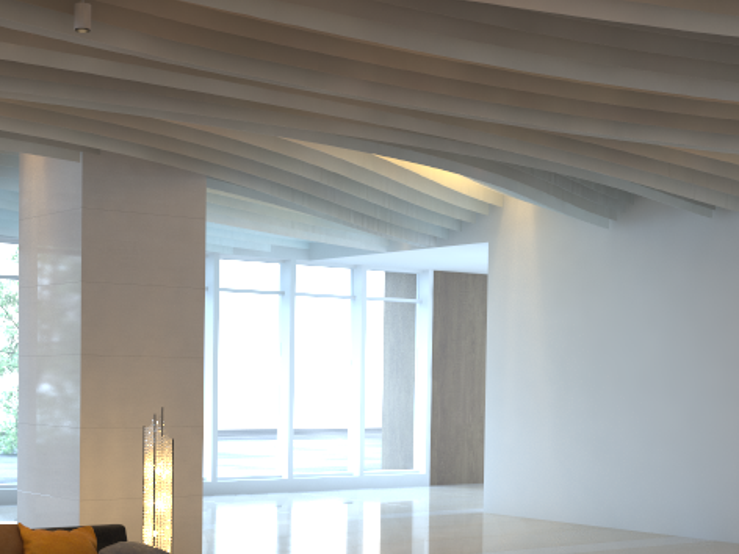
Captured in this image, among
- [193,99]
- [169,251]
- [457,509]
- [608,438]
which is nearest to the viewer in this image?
[193,99]

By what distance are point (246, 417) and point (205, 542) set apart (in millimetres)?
6574

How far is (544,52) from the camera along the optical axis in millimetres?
8303

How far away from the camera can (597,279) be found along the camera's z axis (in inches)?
659

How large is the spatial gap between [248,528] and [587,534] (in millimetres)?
3821

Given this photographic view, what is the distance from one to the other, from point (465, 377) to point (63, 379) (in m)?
12.0

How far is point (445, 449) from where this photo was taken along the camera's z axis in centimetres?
2276

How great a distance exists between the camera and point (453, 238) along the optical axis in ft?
61.5

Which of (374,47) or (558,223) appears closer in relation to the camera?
(374,47)

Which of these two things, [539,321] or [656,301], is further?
[539,321]

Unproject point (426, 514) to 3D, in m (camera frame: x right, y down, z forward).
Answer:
(0.73, 3.02, 17.57)

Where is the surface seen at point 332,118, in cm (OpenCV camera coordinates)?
(-28, -115, 1034)

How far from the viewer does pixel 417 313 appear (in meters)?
22.8

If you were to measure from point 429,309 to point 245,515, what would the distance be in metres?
6.73

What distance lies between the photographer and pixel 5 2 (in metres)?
7.17

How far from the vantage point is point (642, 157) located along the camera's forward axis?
12.6 meters

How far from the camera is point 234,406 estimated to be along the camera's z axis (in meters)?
20.5

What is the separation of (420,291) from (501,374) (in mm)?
5141

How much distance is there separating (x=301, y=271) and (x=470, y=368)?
3645 millimetres

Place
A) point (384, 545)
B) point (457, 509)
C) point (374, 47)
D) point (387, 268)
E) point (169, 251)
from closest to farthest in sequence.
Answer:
point (374, 47) < point (169, 251) < point (384, 545) < point (457, 509) < point (387, 268)

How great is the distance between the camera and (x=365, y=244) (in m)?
19.3

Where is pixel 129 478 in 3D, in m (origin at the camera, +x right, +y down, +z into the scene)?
(-2.10, 1.75, 11.94)

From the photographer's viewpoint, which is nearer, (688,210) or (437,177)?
(688,210)
